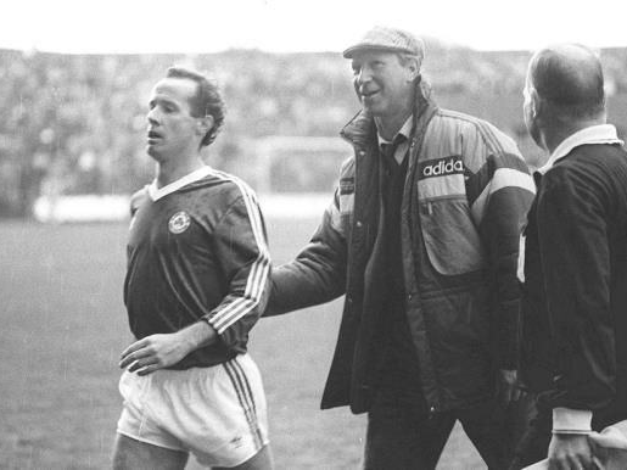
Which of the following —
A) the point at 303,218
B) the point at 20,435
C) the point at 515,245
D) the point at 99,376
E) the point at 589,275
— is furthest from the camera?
the point at 303,218

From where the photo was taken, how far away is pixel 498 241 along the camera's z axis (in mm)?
6946

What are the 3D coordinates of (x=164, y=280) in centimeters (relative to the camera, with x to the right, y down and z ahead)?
(-46, 14, 712)

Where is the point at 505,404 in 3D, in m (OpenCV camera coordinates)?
(0.59, 0.52, 6.99)

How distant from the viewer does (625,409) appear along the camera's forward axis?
5701 mm

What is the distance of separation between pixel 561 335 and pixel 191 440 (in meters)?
1.89

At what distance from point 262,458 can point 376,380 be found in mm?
439

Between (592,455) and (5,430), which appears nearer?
(592,455)

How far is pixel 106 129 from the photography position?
7649cm

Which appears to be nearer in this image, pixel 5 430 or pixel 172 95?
pixel 172 95

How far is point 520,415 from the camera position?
701 centimetres

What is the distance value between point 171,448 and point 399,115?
1.29m

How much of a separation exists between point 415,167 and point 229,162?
7220cm

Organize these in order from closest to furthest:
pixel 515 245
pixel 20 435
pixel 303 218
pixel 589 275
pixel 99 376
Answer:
pixel 589 275
pixel 515 245
pixel 20 435
pixel 99 376
pixel 303 218

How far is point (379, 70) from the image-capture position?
23.9ft

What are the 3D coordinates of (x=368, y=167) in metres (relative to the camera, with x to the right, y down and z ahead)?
(0.18, -0.22, 7.37)

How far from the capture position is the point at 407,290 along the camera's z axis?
6.95m

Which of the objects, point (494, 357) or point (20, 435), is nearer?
point (494, 357)

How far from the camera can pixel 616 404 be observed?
224 inches

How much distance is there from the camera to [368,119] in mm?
7524

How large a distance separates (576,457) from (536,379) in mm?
325

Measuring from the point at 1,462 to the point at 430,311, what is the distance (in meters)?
5.63

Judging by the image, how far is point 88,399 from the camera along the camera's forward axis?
1554 cm
